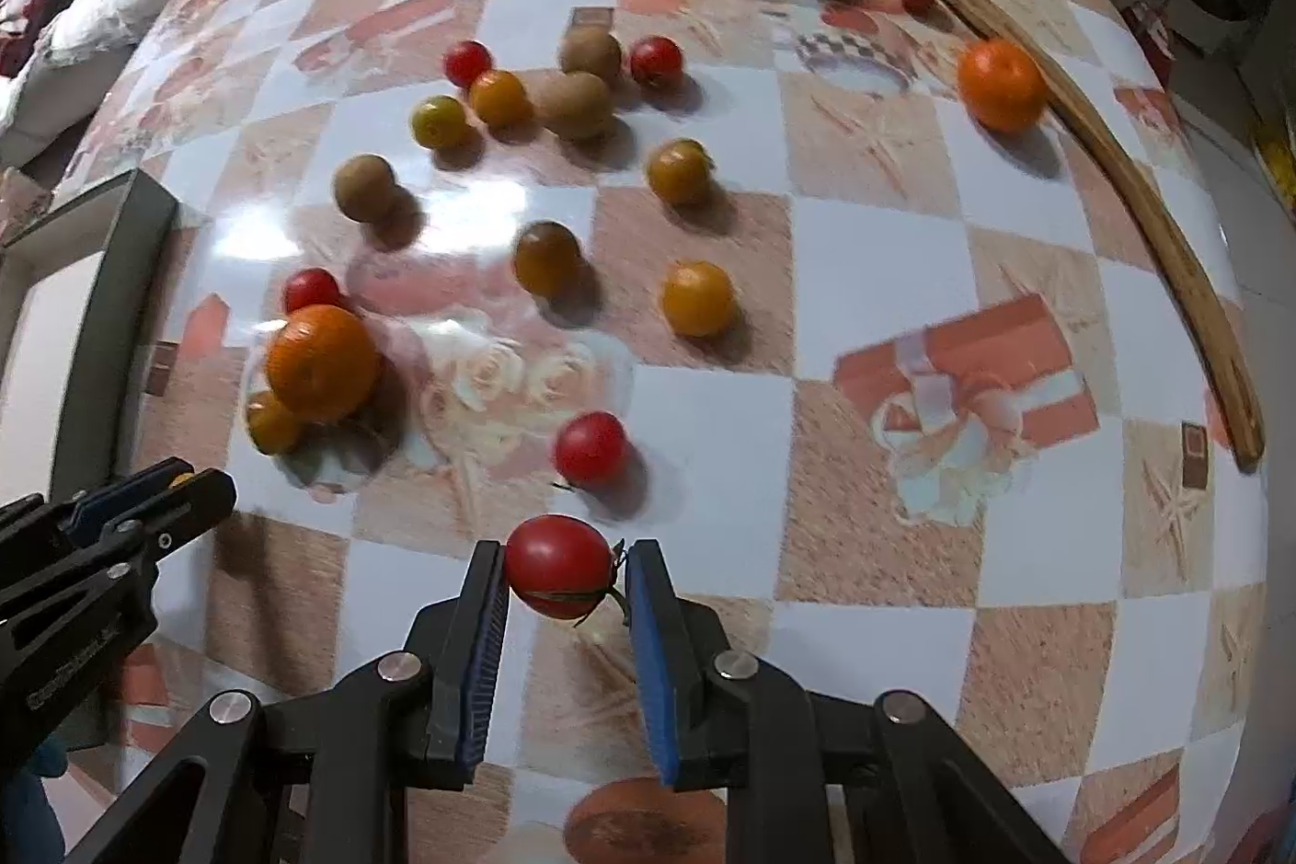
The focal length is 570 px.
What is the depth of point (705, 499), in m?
0.154
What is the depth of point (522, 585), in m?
0.113
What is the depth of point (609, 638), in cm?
15.1
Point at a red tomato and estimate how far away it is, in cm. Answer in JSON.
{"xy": [560, 563], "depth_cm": 11.0}
